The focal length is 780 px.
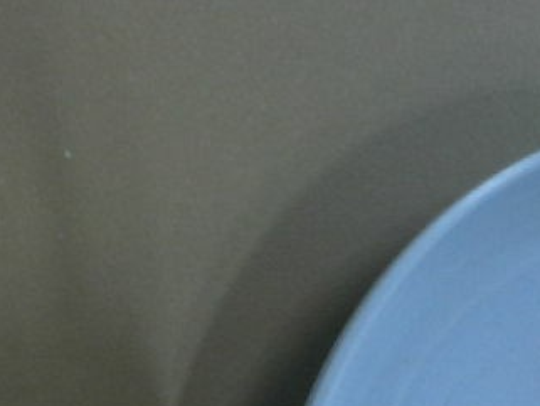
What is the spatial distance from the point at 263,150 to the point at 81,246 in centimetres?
4.5

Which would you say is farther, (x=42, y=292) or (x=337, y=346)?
(x=337, y=346)

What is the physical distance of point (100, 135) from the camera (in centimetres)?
15.8

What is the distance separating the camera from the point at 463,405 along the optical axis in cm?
18.6

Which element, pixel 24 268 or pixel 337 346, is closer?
pixel 24 268

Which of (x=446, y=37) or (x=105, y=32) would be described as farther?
(x=446, y=37)

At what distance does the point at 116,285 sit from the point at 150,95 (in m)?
0.04

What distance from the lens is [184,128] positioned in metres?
0.17

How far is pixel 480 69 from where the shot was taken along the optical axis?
196 millimetres

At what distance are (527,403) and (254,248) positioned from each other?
0.08 m

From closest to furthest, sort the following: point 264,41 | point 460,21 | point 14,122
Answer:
point 14,122 → point 264,41 → point 460,21

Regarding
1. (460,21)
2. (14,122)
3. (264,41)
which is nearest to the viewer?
(14,122)

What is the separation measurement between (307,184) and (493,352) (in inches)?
2.38

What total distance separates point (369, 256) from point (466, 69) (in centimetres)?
5.2

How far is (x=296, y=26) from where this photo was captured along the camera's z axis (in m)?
0.17

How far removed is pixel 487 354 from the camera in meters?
0.19

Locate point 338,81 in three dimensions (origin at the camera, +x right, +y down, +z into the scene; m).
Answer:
(0.016, -0.028, 0.180)

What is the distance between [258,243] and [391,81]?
0.05 metres

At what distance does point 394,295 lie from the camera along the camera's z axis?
0.567ft

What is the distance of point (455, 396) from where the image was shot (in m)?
0.18

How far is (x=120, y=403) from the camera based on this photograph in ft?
0.52

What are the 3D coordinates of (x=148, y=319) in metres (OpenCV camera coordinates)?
(-0.025, 0.024, 0.162)

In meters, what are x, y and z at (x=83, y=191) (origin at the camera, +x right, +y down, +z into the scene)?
(-0.038, -0.002, 0.156)
